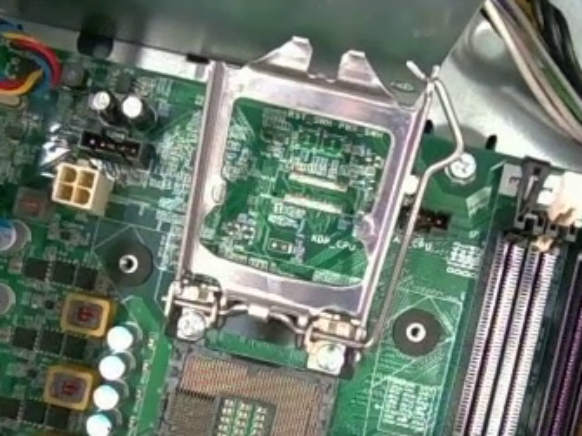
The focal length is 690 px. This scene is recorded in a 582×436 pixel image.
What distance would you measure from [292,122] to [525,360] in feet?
0.276

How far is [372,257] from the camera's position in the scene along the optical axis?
162 mm

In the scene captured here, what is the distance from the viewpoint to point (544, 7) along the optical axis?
166 millimetres

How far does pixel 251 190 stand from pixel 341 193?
23 millimetres

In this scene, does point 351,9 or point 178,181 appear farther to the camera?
point 178,181

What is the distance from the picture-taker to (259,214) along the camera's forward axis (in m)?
0.179

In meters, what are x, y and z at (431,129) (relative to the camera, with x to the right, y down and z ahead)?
(0.038, -0.024, 0.191)

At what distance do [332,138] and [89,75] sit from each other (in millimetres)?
65

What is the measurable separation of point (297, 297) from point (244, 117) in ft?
0.161

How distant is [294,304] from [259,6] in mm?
69

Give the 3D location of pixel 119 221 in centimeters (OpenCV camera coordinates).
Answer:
(-4.4, 0.1, 17.8)

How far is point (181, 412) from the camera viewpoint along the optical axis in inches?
6.70

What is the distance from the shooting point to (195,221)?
166 millimetres

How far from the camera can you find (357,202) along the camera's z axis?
0.588ft

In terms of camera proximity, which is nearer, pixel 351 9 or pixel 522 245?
pixel 351 9

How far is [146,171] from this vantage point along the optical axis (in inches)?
7.07

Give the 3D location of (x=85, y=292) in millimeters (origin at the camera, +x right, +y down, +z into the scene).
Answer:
(-53, 19, 175)

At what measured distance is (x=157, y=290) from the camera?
6.93 inches

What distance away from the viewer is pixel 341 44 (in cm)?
15.7

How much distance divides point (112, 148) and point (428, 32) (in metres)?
0.081

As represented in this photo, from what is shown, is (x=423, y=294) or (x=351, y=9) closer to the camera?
(x=351, y=9)
